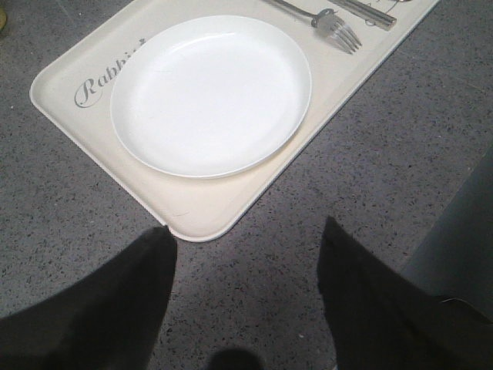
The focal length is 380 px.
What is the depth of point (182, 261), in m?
0.29
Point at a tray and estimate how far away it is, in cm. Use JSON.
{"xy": [71, 90], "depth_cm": 39.0}
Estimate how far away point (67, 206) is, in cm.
32.8
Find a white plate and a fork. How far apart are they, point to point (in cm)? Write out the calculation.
White plate: at (212, 94), depth ~ 36.3 cm
Fork: at (327, 23), depth ~ 38.9 cm
Difference across the image ~ 13.9 cm
Depth difference = 38.9 - 36.3 = 2.6 cm
Total distance = sqrt(difference across the image**2 + depth difference**2) = sqrt(13.9**2 + 2.6**2) = 14.1 cm
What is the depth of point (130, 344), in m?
0.09
